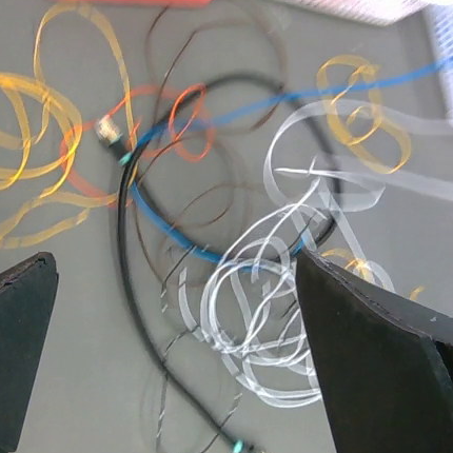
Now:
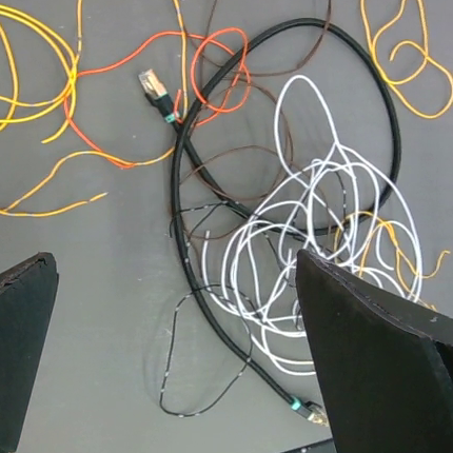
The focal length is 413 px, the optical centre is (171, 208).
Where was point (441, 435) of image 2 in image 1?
on the gripper
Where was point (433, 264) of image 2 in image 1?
hidden
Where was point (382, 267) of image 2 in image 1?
hidden
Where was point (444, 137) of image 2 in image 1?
[401, 189]
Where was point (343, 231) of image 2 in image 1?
hidden
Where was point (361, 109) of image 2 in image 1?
[326, 165]
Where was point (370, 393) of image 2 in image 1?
on the gripper
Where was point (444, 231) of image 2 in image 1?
[412, 272]
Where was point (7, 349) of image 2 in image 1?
on the gripper
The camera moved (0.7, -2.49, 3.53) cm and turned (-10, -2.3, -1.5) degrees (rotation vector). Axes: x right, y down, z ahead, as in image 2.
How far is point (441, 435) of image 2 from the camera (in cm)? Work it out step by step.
Match in image 1: it moves with the camera, so can't triangulate
Depth by eye ≈ 6.8 cm
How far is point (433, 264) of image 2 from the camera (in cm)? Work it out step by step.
Match in image 1: hidden, so can't triangulate
Depth by eye ≈ 43.5 cm
